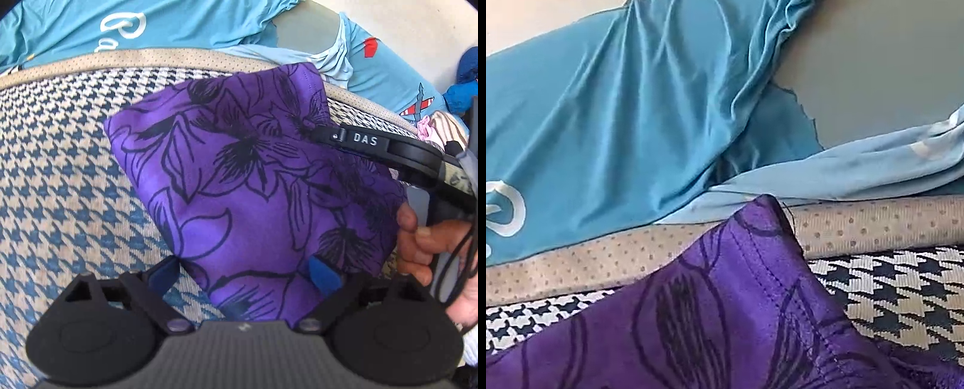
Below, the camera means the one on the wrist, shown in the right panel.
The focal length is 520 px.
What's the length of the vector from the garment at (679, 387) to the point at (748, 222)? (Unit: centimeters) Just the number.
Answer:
6.5
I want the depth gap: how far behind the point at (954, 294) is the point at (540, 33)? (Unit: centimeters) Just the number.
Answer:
20.6
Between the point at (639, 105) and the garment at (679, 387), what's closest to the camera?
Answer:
garment at (679, 387)
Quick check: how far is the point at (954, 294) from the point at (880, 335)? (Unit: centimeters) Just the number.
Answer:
4.5
